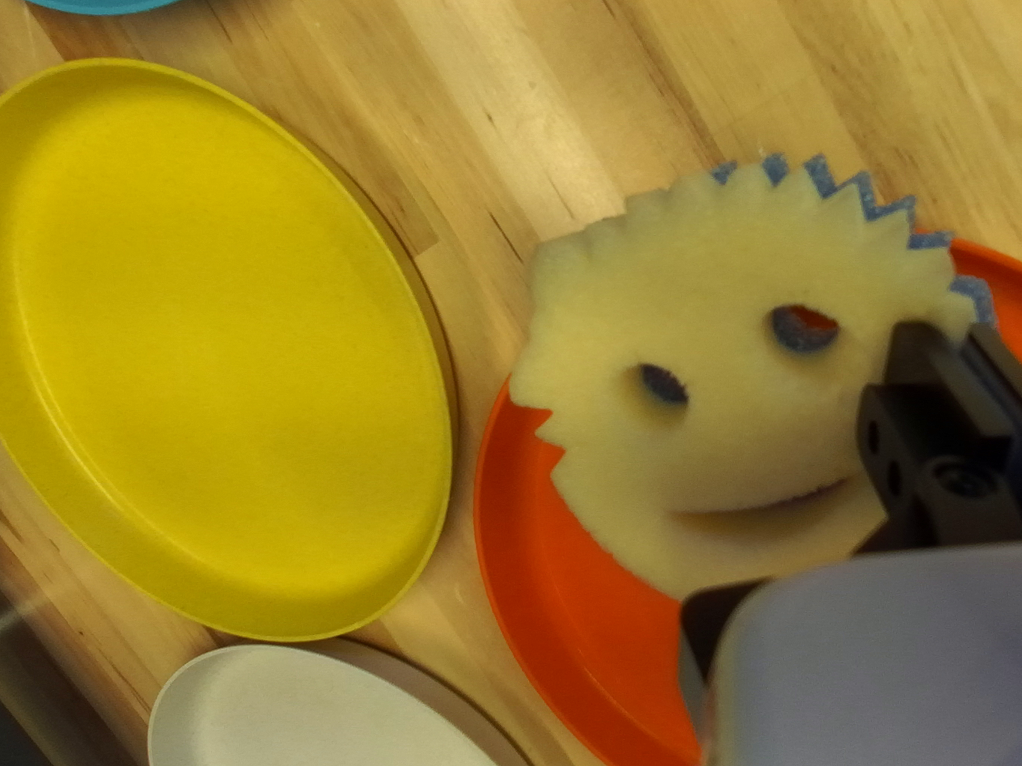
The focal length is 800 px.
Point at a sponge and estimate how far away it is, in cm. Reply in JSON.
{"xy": [723, 298], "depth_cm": 15.4}
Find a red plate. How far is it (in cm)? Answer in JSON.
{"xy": [588, 621], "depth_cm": 33.1}
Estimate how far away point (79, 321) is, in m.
0.363
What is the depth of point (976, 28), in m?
0.216
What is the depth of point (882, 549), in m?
0.104
